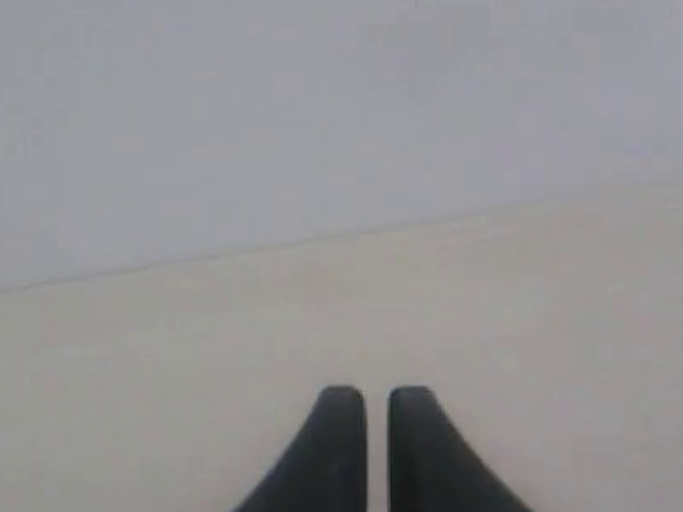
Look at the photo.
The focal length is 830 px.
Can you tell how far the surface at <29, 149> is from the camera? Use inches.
~25.4 inches
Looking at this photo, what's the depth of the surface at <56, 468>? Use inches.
~18.8 inches
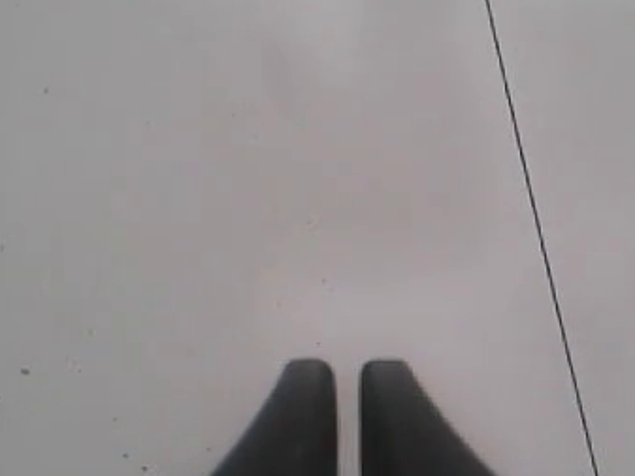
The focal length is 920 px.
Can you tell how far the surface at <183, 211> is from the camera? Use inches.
~26.9 inches
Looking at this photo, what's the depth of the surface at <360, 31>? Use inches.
~29.2 inches
